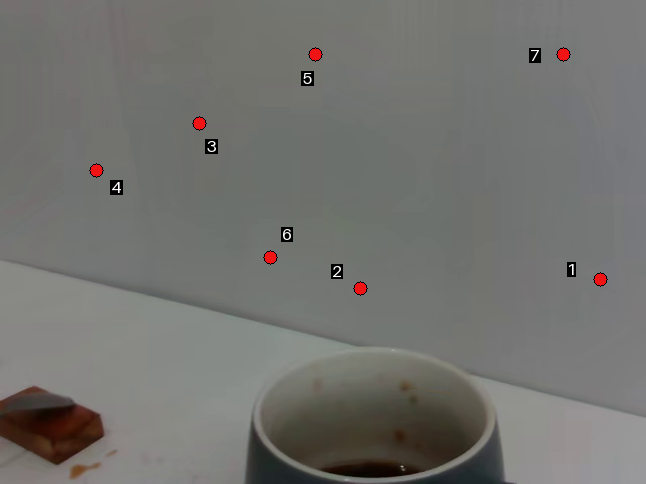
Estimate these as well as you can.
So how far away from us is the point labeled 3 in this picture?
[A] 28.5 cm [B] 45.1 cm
B
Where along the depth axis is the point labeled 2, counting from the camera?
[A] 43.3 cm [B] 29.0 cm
A
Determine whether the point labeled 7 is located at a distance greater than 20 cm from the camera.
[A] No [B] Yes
B
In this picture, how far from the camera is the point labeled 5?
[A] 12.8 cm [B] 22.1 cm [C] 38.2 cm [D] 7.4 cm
C
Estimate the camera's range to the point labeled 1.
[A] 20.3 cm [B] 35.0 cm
B
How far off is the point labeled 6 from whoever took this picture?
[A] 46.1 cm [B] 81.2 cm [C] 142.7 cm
A
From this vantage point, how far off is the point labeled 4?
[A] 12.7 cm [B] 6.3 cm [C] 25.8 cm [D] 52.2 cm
D
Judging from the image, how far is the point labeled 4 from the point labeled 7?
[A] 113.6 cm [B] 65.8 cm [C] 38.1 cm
C
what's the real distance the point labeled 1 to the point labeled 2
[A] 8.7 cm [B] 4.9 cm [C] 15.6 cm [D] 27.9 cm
C
